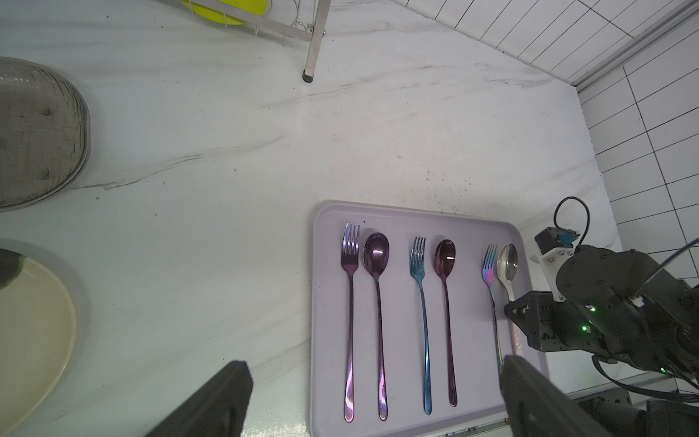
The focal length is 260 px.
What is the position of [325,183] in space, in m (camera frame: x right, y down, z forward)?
(-0.032, -0.045, 0.363)

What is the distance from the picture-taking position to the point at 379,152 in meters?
0.411

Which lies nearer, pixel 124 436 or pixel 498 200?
pixel 124 436

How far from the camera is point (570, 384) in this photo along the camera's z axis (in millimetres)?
429

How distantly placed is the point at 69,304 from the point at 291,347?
20.0 centimetres

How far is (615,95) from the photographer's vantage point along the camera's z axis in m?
0.641

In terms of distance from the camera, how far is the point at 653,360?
21.9cm

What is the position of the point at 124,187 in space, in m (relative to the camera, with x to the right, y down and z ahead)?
(-0.235, -0.030, 0.280)

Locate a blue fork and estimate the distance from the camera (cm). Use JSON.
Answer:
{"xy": [418, 262], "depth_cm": 37.6}

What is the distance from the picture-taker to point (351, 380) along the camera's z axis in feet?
0.994

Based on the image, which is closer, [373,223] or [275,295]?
[275,295]

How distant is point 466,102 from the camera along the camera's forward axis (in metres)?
0.522

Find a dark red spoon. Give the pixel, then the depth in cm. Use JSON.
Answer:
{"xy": [445, 255], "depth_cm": 37.8}

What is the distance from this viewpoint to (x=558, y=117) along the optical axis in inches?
25.56

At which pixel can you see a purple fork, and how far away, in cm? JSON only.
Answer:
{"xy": [351, 262], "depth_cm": 33.8}

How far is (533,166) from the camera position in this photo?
1.805 feet

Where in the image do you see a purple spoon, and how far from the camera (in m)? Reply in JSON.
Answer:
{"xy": [376, 251], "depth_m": 0.339}

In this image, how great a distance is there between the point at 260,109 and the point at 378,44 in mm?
265

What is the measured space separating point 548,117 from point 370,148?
0.536 m

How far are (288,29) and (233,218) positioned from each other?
0.224m

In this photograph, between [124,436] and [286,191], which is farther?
[286,191]
